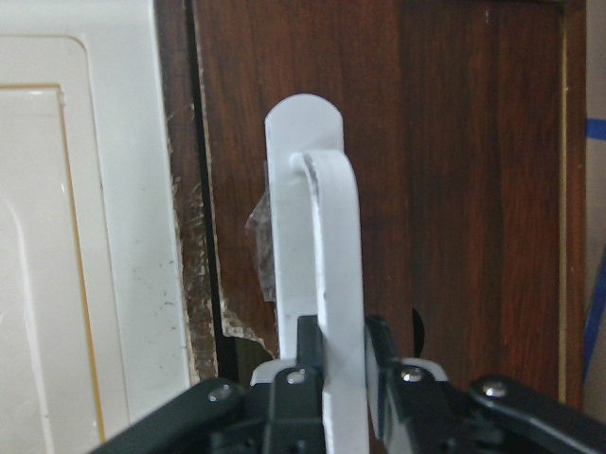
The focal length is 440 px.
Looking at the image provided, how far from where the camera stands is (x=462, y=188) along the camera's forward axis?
8.39 inches

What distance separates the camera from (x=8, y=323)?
180mm

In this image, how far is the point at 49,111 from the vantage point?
17.5 cm

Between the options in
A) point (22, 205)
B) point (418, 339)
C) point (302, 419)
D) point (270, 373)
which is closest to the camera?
point (302, 419)

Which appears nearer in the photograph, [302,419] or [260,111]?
[302,419]

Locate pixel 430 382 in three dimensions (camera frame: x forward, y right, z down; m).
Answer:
(0.106, 0.028, 0.038)

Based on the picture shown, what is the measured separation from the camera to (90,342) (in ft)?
0.613

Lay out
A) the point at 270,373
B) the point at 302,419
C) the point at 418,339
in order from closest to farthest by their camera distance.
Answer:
the point at 302,419 < the point at 270,373 < the point at 418,339

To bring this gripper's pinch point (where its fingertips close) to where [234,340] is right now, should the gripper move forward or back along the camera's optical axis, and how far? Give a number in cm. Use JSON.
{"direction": "forward", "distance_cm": 3.5}

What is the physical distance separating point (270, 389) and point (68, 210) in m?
0.125

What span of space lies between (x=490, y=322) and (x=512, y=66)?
0.126 metres

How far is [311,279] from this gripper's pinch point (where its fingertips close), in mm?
22

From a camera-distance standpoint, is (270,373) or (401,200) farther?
(401,200)

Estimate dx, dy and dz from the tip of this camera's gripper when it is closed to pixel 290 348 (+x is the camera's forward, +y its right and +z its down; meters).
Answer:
(0.004, -0.019, 0.007)

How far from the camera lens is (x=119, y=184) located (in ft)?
0.600

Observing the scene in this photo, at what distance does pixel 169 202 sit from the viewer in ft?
0.613

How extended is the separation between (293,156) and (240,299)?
0.066m

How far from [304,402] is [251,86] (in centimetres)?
12.8

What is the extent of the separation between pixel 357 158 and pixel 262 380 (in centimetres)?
10.4

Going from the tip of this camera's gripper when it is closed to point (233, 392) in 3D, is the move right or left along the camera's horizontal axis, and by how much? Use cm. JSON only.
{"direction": "left", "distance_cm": 3.0}

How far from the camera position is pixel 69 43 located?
0.174 meters

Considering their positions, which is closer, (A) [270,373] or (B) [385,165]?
(A) [270,373]

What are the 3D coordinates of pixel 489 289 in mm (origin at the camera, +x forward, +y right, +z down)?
(222, 89, 32)

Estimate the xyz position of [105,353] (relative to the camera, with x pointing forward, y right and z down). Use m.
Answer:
(0.189, -0.087, 0.055)

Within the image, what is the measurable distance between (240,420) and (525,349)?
182 millimetres

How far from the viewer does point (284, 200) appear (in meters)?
0.161

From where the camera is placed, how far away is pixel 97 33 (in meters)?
0.176
